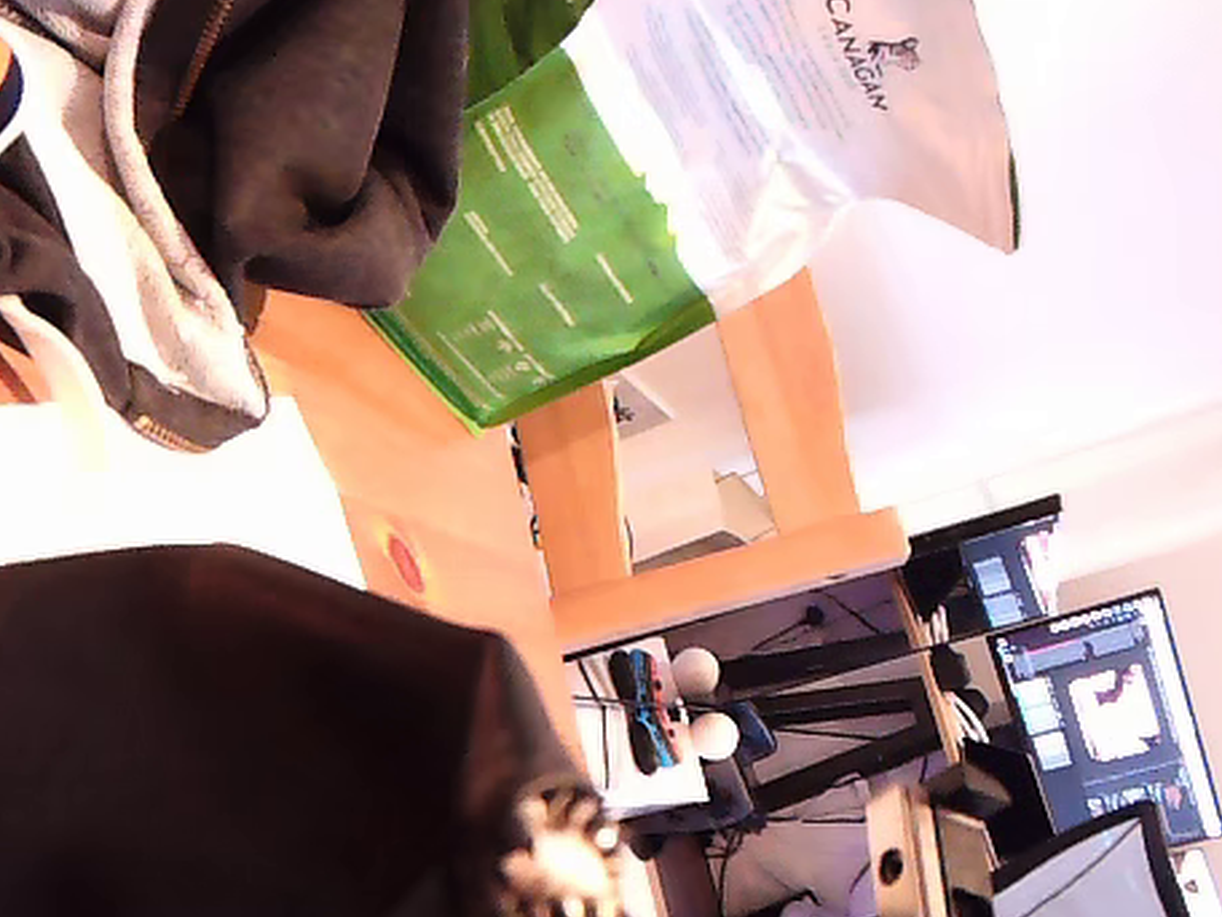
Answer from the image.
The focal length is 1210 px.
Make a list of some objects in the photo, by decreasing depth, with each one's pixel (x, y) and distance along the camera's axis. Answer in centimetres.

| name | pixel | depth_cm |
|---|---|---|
| computer monitor | [990, 572] | 283.9 |
| game controller | [652, 741] | 192.4 |
| white paper sheet | [601, 722] | 180.8 |
| wooden chair | [778, 347] | 69.8 |

